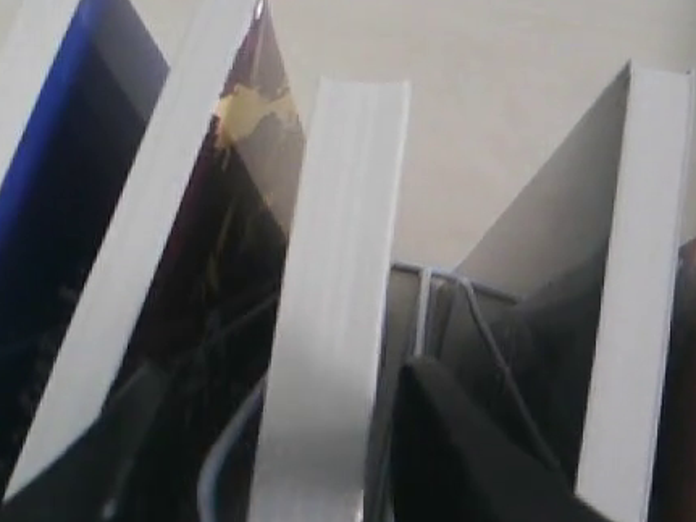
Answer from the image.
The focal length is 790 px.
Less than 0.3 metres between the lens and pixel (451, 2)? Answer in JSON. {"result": false}
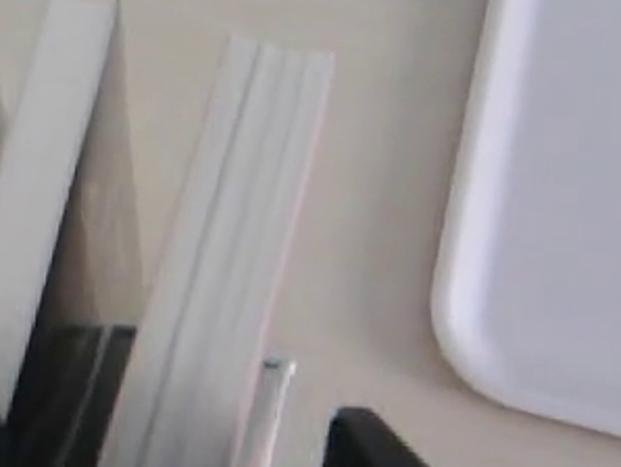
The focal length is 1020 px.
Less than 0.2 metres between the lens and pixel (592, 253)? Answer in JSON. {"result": false}
